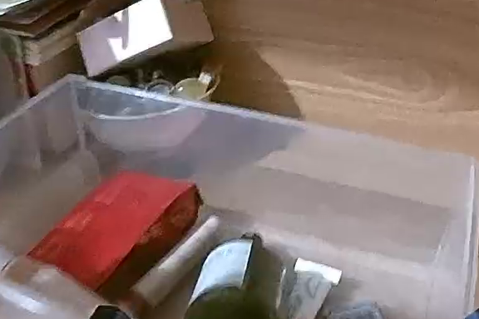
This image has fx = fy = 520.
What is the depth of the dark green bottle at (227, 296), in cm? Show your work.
Real size ≈ 3.8 cm
Edges: (195, 284), (280, 316)
Apparent size = √((280 − 195)² + (316 − 284)²) = 91 px
Distance = focal length × real size ÷ apparent size = 520 × 3.8 ÷ 91 = 21.7 cm
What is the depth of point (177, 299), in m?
0.263
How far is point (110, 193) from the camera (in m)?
0.282
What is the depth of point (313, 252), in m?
0.300
